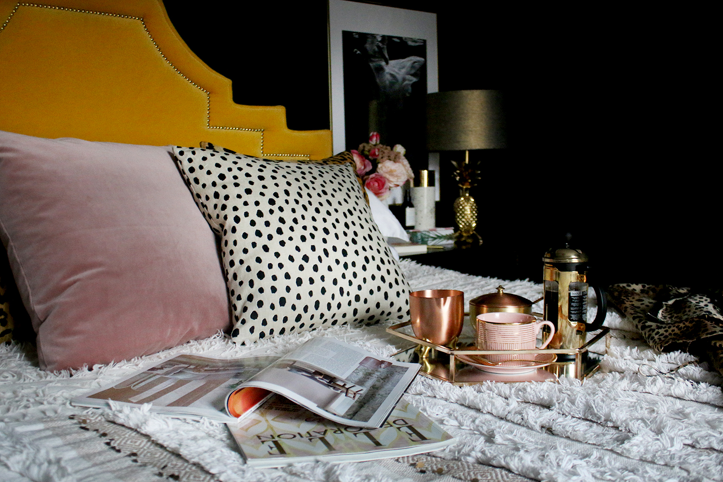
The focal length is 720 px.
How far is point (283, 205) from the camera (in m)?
1.235
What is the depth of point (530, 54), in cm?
251.8
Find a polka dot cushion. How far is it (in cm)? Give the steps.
Pixel: (295, 244)
Opposite edges: (178, 147), (397, 320)
Size in pixels = sqrt((397 - 178)^2 + (320 - 147)^2) = 279 px
Physical size: about 47.8 cm
Depth = focal length * physical size / size in pixels = 720 * 47.8 / 279 = 123.4 cm
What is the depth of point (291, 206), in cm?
124.1
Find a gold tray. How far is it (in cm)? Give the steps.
Pixel: (474, 376)
Opposite edges: (393, 354), (599, 365)
Size in pixels = sqrt((599 - 393)^2 + (365 - 354)^2) = 206 px
Physical size: about 28.9 cm
Depth = focal length * physical size / size in pixels = 720 * 28.9 / 206 = 101.0 cm
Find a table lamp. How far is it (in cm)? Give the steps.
Pixel: (465, 135)
Opposite edges: (464, 90), (467, 243)
Size in pixels = sqrt((467 - 464)^2 + (243 - 90)^2) = 153 px
Physical size: about 48.7 cm
Depth = focal length * physical size / size in pixels = 720 * 48.7 / 153 = 229.2 cm
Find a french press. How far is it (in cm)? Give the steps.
Pixel: (569, 298)
Opposite edges: (568, 234), (574, 358)
Size in pixels = sqrt((574 - 568)^2 + (358 - 234)^2) = 124 px
Physical size: about 18.1 cm
Depth = focal length * physical size / size in pixels = 720 * 18.1 / 124 = 105.1 cm
